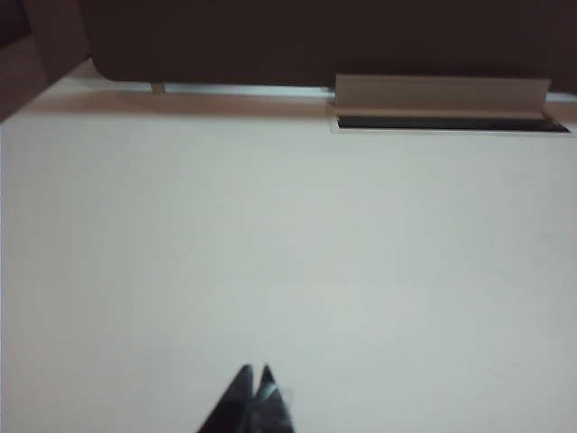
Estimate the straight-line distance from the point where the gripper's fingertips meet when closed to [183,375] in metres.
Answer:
0.218

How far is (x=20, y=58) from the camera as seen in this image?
2.012m

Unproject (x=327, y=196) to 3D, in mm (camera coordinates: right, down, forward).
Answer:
(38, -26, 488)

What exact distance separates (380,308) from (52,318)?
264 millimetres

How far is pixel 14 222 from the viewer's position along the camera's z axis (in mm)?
427

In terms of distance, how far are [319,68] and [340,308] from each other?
508mm

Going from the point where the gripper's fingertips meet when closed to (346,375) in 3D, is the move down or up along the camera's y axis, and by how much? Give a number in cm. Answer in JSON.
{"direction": "down", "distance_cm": 7.4}

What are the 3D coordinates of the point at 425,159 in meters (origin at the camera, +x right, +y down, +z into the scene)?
(0.180, -0.082, 0.574)

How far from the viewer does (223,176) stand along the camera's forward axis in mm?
519

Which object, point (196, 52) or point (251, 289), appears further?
point (196, 52)

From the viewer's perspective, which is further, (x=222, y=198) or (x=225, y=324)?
(x=222, y=198)

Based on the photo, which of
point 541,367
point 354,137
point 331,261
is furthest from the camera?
point 354,137

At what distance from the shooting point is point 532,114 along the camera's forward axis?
726mm

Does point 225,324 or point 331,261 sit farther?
point 331,261

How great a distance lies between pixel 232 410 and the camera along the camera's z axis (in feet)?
0.262

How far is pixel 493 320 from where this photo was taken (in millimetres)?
337

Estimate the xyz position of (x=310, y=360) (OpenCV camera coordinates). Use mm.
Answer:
(11, 105, 301)

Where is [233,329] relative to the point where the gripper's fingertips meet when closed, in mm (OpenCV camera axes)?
(-40, 50, 227)

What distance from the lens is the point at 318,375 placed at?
291mm

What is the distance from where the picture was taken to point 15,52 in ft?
6.619

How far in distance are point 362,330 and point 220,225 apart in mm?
189

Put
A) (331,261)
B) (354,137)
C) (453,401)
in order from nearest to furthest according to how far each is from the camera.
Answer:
(453,401)
(331,261)
(354,137)

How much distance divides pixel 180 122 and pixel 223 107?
0.296ft

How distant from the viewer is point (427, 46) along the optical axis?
696 mm

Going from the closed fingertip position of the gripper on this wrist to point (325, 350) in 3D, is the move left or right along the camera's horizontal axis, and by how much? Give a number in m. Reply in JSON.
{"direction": "right", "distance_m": 0.031}

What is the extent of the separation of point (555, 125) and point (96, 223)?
70.8 cm

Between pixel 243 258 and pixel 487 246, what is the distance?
0.805ft
